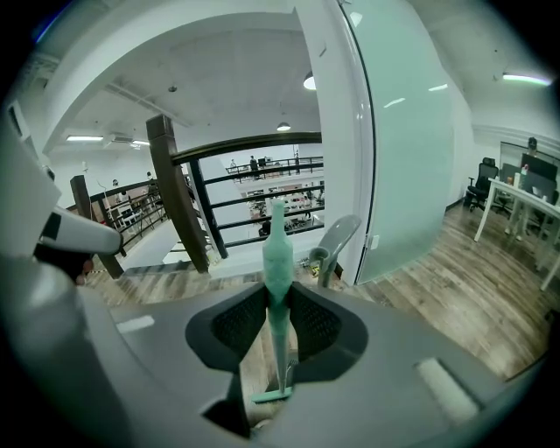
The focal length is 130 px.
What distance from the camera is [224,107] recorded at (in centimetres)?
357.9

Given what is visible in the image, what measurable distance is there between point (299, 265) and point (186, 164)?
1.16 m

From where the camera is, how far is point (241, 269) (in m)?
1.00

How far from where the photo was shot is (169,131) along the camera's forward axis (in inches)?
25.96

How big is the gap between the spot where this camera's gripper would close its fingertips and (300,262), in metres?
1.01

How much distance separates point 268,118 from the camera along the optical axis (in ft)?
13.27

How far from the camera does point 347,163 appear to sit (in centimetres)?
59.5

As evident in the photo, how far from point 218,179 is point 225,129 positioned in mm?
4599

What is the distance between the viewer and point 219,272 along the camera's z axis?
3.211 feet

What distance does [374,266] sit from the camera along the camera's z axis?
73.1 centimetres

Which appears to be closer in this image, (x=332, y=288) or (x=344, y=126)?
(x=344, y=126)

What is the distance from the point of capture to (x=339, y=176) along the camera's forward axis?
686 millimetres

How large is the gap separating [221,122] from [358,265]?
5523 millimetres

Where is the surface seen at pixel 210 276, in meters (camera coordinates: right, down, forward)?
(-0.608, 0.487, 1.015)

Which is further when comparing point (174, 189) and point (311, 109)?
point (311, 109)

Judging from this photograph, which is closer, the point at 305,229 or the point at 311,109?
the point at 305,229

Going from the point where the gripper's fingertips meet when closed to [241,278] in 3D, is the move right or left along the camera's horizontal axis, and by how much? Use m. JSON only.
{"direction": "left", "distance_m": 0.301}

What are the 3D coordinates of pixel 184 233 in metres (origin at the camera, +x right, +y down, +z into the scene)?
(-0.739, 0.103, 0.879)

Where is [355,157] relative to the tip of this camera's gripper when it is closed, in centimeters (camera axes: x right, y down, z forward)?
(35.2, -34.3, 42.5)

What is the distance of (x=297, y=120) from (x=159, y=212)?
525.2 cm

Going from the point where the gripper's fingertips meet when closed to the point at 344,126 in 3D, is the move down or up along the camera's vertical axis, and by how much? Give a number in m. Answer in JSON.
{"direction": "up", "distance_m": 0.510}

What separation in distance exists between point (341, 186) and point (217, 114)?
5.32 m

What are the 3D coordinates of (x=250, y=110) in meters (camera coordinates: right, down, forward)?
(-1.048, -3.792, 3.778)

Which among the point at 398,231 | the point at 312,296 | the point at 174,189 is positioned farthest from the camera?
the point at 174,189

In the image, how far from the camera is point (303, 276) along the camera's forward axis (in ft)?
3.10

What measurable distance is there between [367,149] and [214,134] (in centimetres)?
529.9

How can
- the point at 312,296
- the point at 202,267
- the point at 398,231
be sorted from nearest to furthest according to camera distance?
the point at 312,296, the point at 398,231, the point at 202,267
